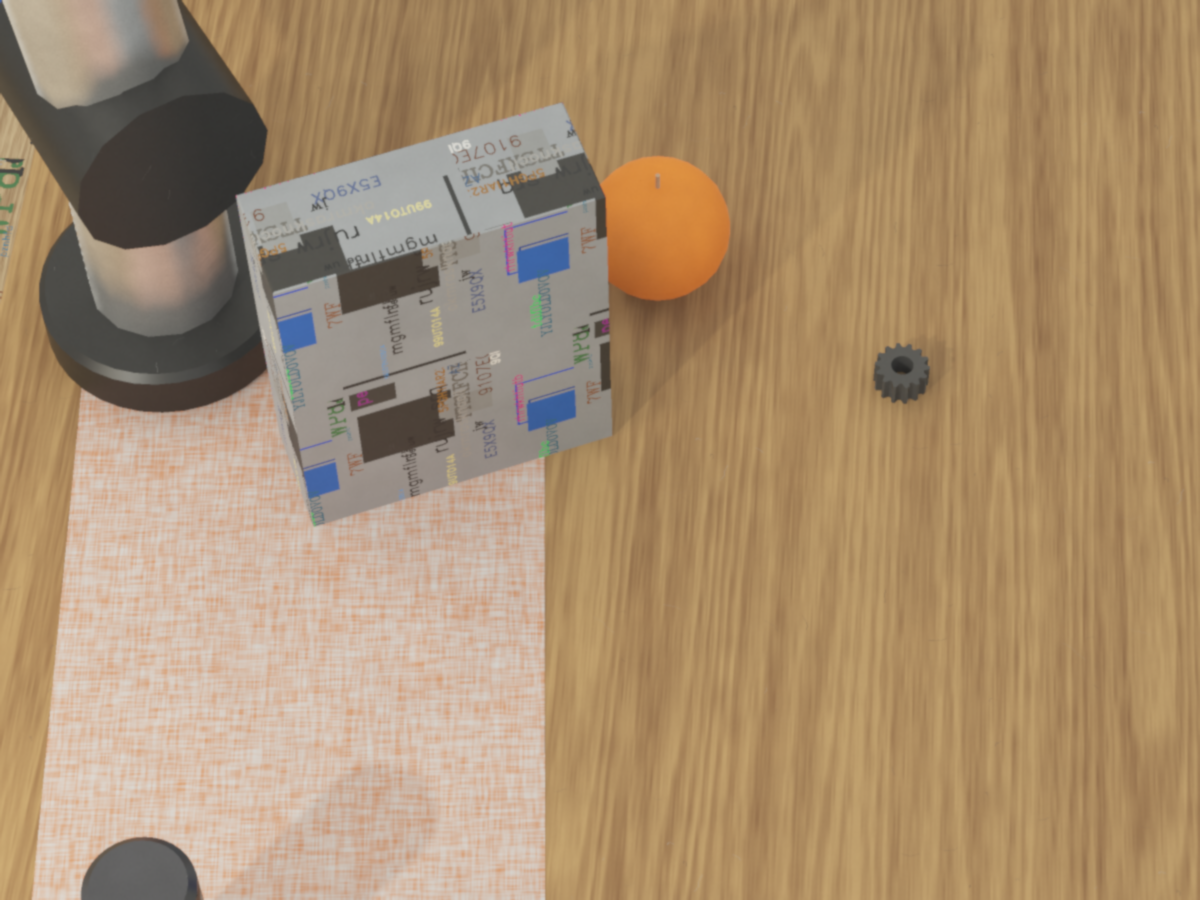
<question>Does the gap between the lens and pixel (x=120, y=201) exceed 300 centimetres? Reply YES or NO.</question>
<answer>NO</answer>
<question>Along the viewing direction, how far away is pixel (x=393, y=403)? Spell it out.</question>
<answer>one hundred sixty-two centimetres</answer>
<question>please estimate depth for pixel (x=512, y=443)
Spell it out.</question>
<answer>one hundred sixty-nine centimetres</answer>
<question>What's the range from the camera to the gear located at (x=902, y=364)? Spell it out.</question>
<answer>one hundred seventy-four centimetres</answer>
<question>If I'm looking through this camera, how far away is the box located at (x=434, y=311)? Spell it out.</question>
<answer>one hundred fifty-seven centimetres</answer>
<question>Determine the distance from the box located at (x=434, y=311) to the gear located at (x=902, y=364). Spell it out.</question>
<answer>thirty centimetres</answer>
